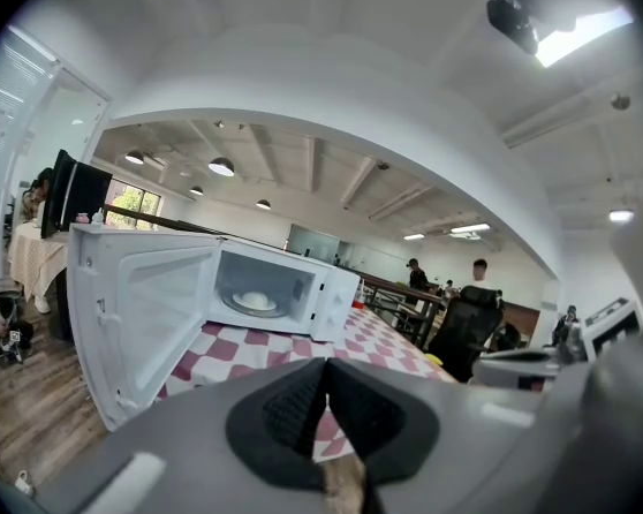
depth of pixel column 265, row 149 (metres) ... 3.9
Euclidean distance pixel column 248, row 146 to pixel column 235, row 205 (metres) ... 1.9
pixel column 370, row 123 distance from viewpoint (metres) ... 1.4
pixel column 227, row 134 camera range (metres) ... 3.4
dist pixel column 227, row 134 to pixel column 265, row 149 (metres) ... 1.0
